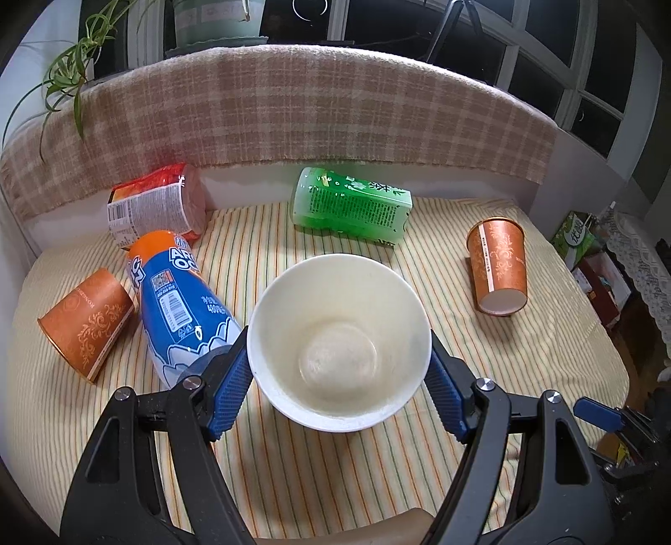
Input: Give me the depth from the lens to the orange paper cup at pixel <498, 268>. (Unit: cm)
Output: 20.9 cm
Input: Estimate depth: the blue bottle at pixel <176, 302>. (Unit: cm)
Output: 13.4 cm
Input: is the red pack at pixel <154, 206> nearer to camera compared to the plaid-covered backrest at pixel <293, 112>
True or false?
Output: true
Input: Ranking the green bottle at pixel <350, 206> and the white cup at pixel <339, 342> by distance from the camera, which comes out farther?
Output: the green bottle
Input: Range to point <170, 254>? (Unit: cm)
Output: 16.4 cm
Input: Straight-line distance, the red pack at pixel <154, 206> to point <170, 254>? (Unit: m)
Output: 0.073 m
